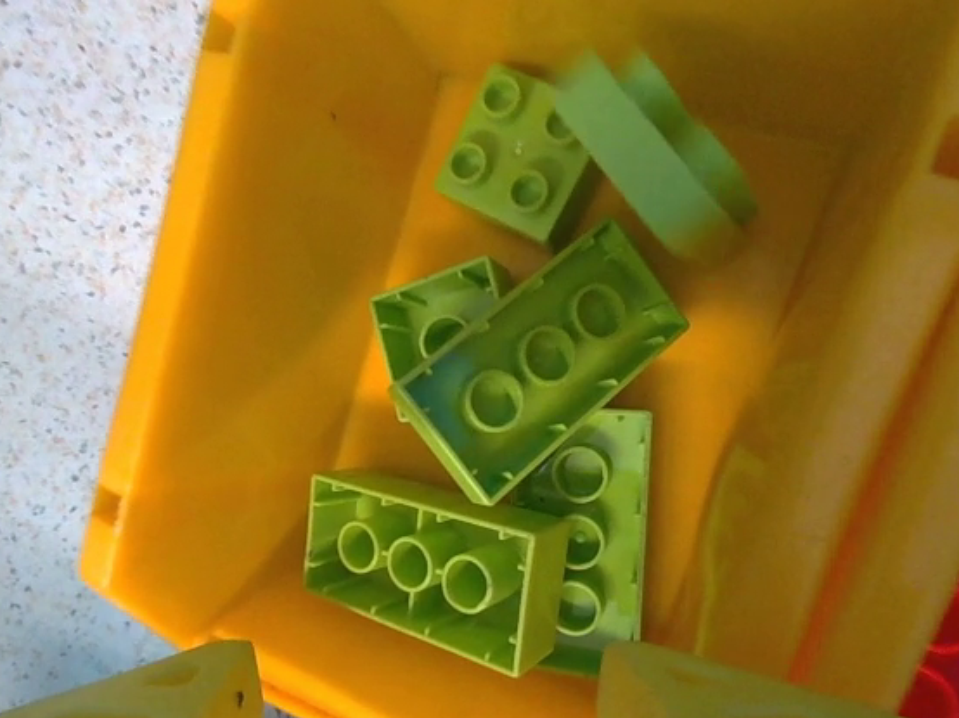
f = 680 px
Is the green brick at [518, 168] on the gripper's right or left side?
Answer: Pretty sure it's right.
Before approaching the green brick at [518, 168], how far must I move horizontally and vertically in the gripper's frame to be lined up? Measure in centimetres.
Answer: It's 2.1cm right and 5.6cm up in the gripper's frame.
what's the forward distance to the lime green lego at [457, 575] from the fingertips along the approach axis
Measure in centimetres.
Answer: About 5.4cm, forward only.
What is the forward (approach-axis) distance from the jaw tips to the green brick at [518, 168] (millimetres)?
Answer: Estimated 97mm.
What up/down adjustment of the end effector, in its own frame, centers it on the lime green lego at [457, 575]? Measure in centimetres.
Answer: Move 2.7cm down.
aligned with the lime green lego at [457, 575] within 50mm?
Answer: yes
